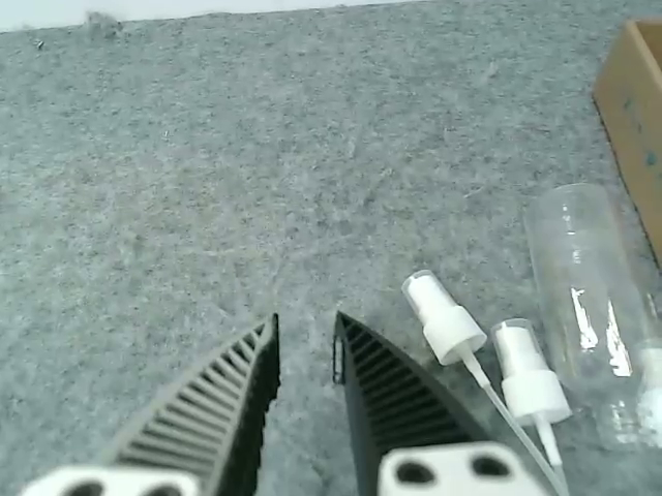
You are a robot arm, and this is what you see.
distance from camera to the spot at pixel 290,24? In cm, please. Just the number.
32.1

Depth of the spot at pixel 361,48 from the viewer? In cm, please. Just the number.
30.1

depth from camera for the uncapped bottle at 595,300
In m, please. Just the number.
0.190

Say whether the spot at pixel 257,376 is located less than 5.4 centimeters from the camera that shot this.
no

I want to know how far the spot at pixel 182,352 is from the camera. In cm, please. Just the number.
20.4

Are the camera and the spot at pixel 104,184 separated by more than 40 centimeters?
no

